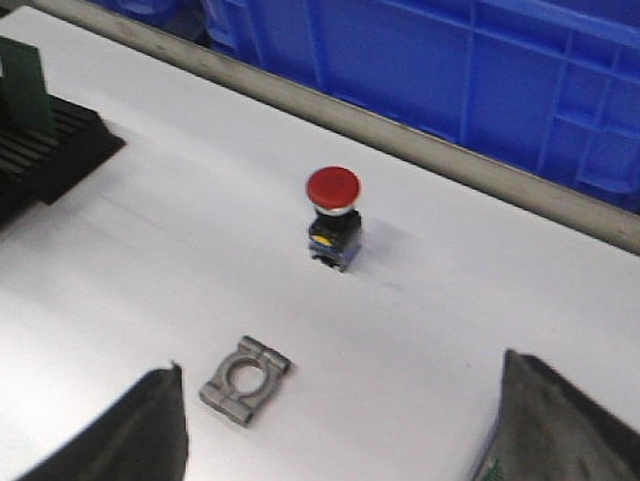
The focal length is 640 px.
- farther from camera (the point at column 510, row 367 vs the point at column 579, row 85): The point at column 579, row 85
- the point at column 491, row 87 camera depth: 46.1 centimetres
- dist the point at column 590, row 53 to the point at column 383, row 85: 17.9 centimetres
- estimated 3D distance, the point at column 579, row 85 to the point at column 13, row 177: 43.0 centimetres
